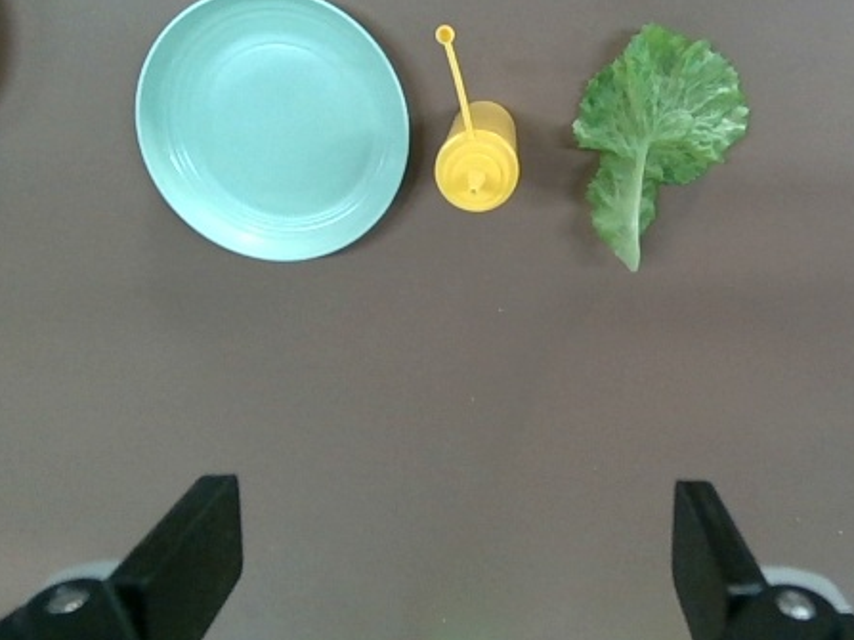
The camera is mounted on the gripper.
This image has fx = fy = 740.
**Question:** If the robot clears objects from right to left in the image, which does it pick first, the green lettuce leaf or the yellow squeeze bottle @ (476,159)?
**Answer:** the green lettuce leaf

**Question:** Suppose a fan blew on the mint green plate @ (272,125) from the side that faces the centre of the picture. Which way would it get pushed, right or left?
**Answer:** left

**Question:** Of the green lettuce leaf and the yellow squeeze bottle @ (476,159), how many sit further right in the photo than the yellow squeeze bottle @ (476,159): none or one?
**Answer:** one

**Question:** Dragging the mint green plate @ (272,125) to the left in the image: away from the centre or toward the centre?
**Answer:** away from the centre

